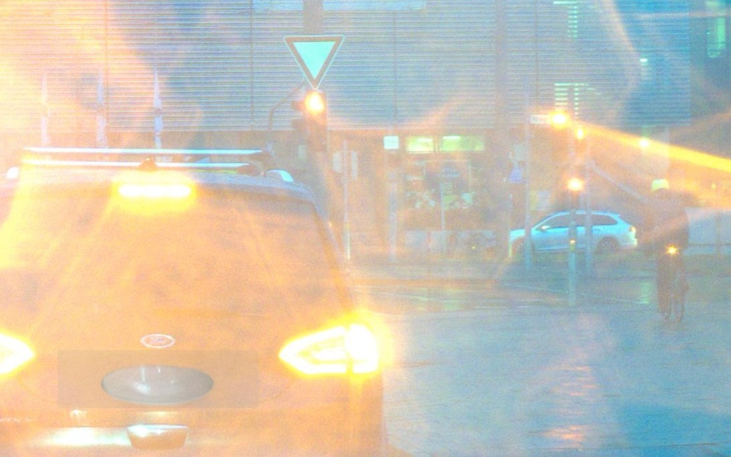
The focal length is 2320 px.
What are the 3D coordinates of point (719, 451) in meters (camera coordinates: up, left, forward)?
(-1.39, -2.21, 14.57)

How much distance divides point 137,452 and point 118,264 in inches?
25.9

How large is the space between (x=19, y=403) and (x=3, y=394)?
0.26ft

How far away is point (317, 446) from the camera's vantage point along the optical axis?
26.8ft

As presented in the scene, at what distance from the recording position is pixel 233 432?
318 inches

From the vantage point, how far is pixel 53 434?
8078mm

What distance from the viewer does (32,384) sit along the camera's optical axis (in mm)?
8112

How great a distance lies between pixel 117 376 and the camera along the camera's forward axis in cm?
808

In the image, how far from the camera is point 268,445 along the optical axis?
8159mm

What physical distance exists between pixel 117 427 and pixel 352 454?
833 millimetres

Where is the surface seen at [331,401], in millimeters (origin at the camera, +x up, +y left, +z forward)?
(-603, 121, 8153)

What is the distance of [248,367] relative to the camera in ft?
26.6

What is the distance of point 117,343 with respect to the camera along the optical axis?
806 cm

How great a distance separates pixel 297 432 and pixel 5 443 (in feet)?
3.37

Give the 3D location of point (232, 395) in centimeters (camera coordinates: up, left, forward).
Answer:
(-58, 47, 810)

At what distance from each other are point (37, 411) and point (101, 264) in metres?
0.56

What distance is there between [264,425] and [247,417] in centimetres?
8

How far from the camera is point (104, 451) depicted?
806 centimetres
